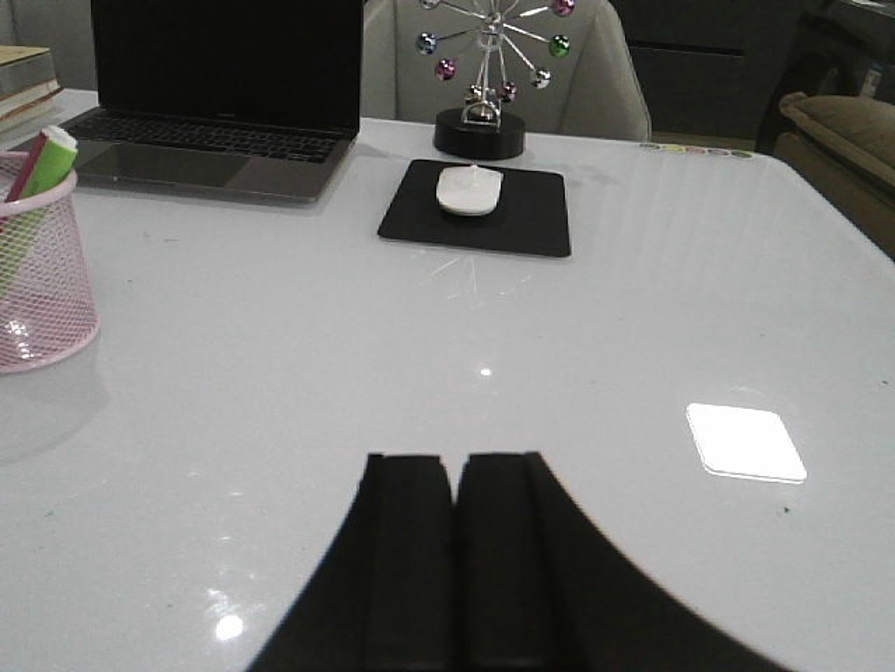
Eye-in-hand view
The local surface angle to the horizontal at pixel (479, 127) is 14°.
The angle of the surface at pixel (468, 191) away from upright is 82°.
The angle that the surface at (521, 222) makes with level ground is 1°.
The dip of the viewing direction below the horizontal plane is 33°.
